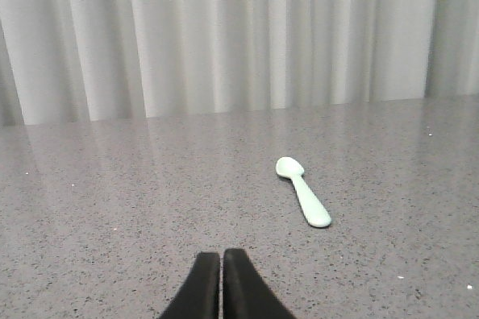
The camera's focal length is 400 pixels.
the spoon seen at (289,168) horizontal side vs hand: Right
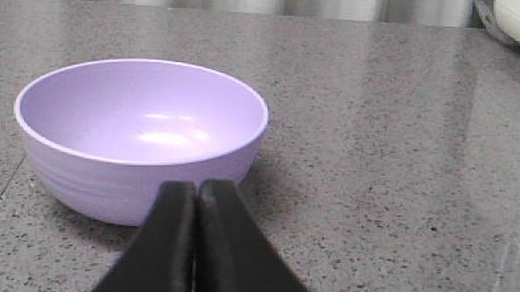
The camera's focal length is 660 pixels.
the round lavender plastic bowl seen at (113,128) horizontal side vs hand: Left
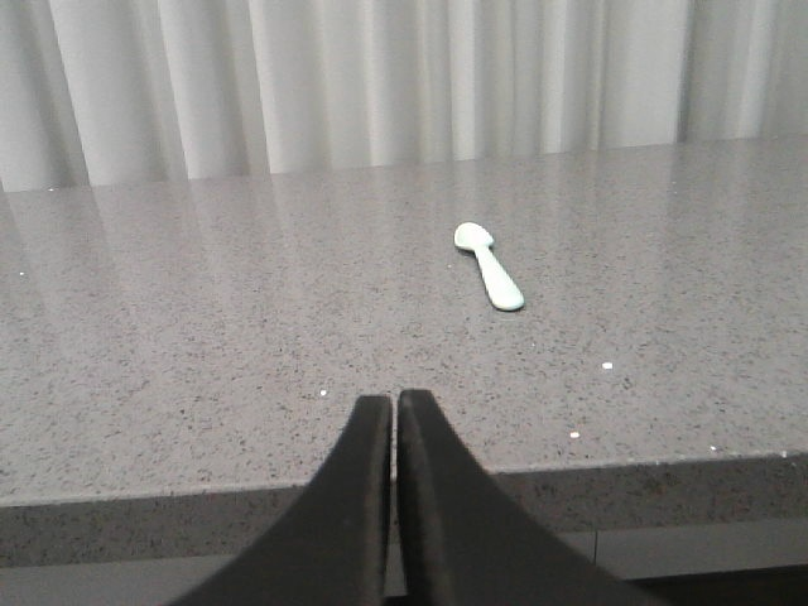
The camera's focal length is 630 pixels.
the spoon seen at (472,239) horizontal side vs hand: Right
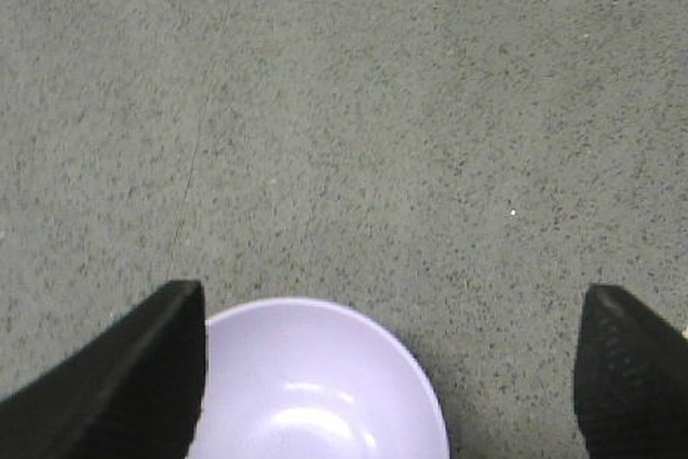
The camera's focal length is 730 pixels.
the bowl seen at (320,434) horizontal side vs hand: Left
